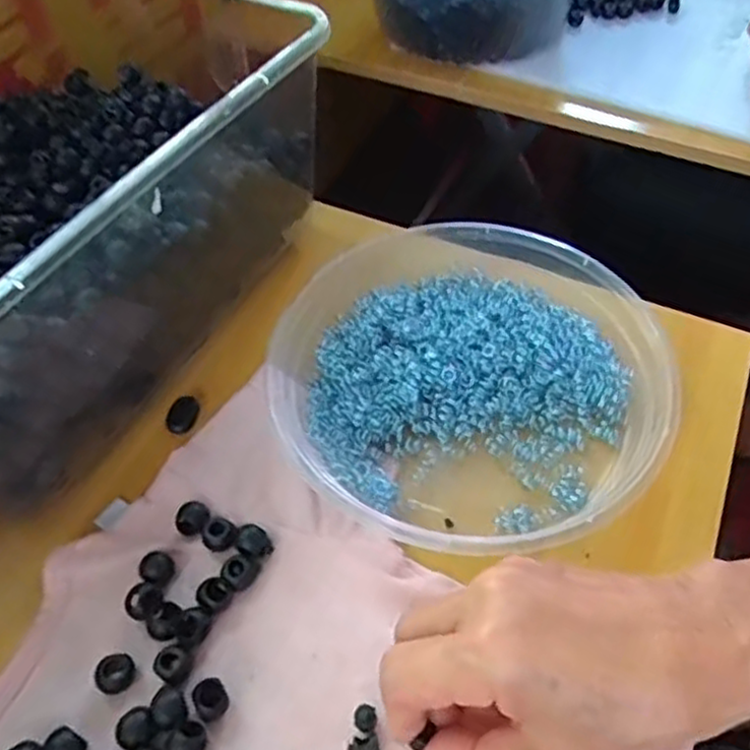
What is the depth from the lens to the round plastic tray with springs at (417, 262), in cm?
38.5
